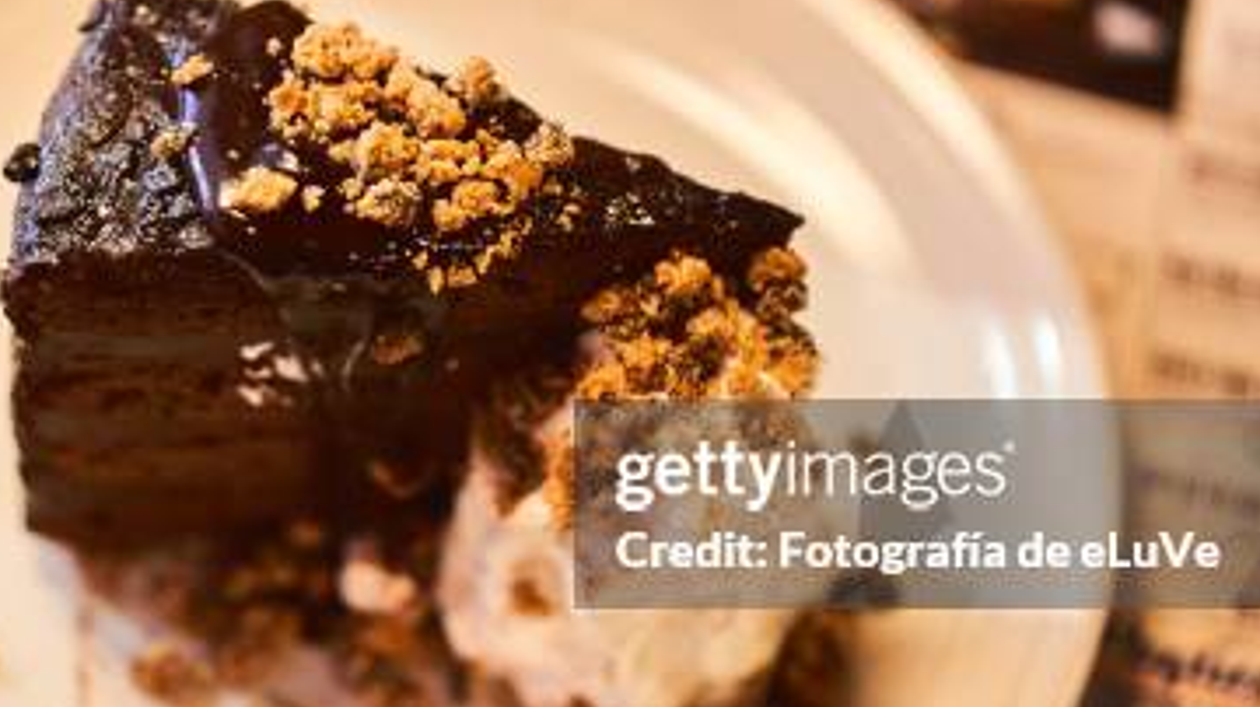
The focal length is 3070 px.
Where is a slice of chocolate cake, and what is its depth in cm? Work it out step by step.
Pixel: (306, 267)
Edges: (12, 323), (796, 218)
Apparent span = √((796 − 12)² + (323 − 218)²) = 791 px
Real span ≈ 11.3 cm
Distance = focal length × real span / apparent span = 3070 × 11.3 / 791 = 43.9 cm
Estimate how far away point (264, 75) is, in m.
0.440
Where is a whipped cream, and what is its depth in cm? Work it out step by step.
Pixel: (582, 642)
Edges: (446, 540), (736, 701)
Apparent span = √((736 − 446)² + (701 − 540)²) = 332 px
Real span ≈ 4.9 cm
Distance = focal length × real span / apparent span = 3070 × 4.9 / 332 = 45.3 cm
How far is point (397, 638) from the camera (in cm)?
47.4
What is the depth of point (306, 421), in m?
0.466
